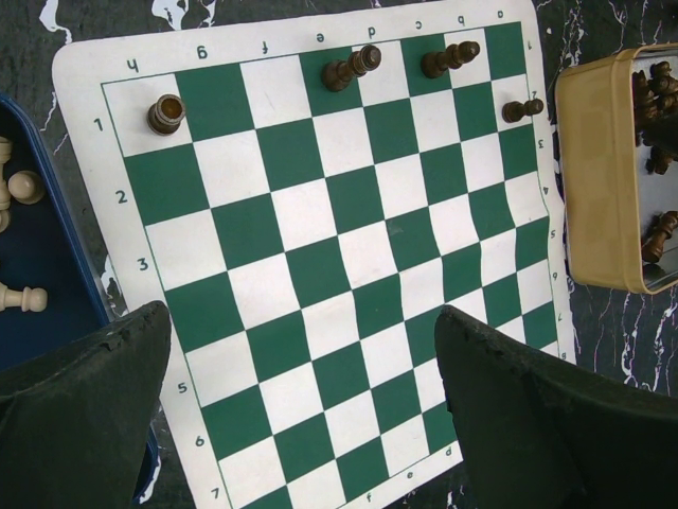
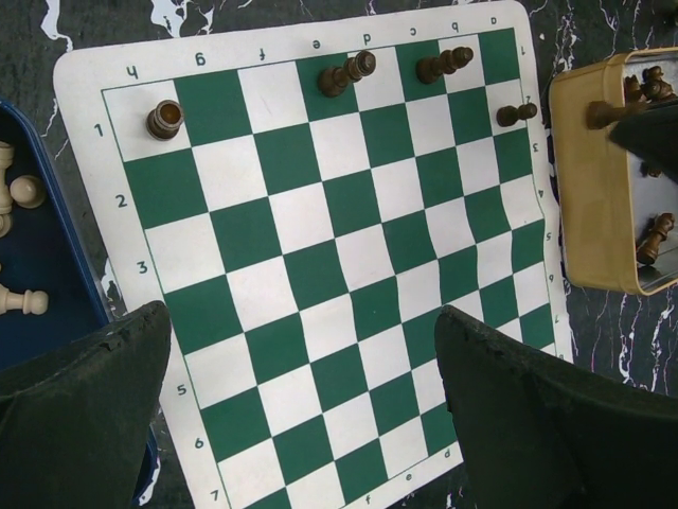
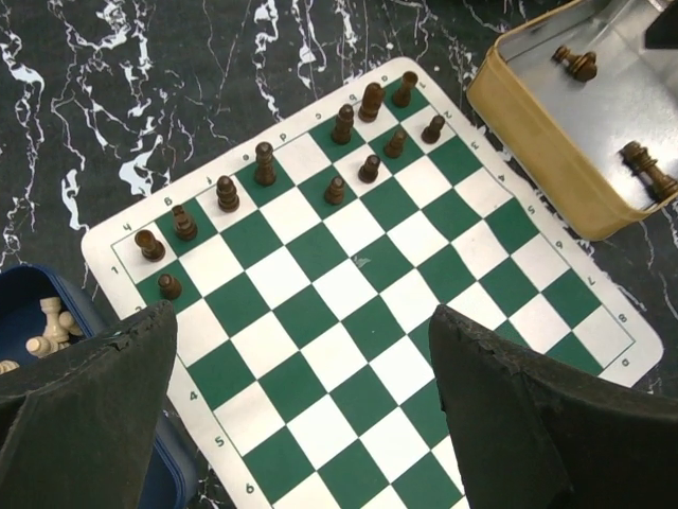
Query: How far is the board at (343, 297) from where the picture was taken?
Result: I'd say 35.1 cm.
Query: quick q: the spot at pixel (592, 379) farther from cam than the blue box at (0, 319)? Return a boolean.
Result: False
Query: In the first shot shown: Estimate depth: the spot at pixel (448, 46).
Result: It's about 29.0 cm away.
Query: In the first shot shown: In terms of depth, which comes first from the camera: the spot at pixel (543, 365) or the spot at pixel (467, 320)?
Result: It looks like the spot at pixel (543, 365) is nearer.
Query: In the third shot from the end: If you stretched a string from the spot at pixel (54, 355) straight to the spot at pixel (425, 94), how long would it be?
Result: Roughly 28.1 cm.
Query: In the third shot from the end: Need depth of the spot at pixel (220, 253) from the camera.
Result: Around 25.9 cm.
